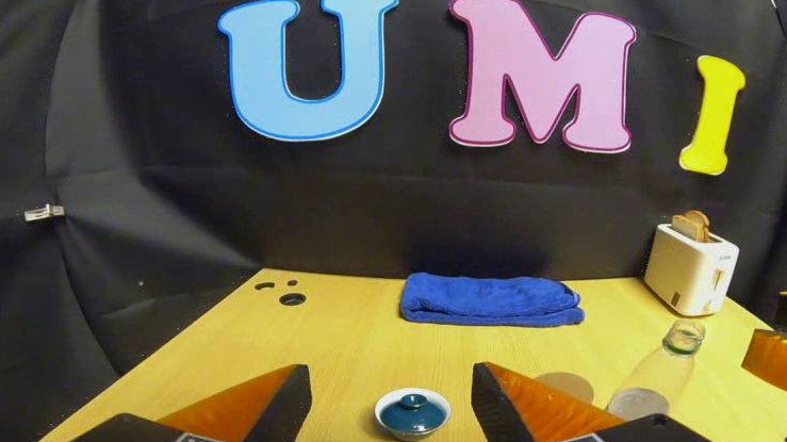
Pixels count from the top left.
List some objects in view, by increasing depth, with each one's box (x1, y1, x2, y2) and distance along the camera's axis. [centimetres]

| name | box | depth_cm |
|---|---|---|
| blue lidded bowl | [375, 388, 452, 442] | 30.6 |
| blue towel | [400, 273, 585, 326] | 64.7 |

